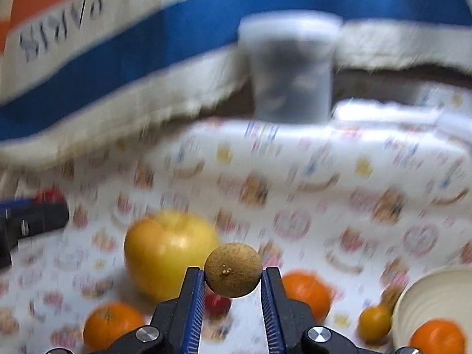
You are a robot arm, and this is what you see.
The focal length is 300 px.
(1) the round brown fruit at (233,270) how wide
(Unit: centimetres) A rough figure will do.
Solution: approximately 2cm
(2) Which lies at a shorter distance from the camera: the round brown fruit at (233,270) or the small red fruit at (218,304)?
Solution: the round brown fruit
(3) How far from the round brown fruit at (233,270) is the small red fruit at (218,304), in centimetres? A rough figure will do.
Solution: approximately 14cm
